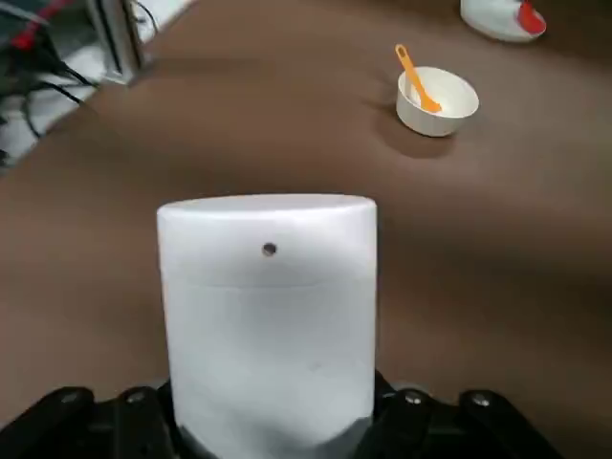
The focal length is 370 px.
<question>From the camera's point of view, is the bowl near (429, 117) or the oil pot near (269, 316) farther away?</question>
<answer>The bowl.</answer>
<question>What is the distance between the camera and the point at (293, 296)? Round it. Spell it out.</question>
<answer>Eight centimetres.</answer>
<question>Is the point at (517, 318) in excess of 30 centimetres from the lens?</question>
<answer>Yes.</answer>
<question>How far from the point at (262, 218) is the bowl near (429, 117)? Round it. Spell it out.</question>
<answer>Forty-nine centimetres.</answer>
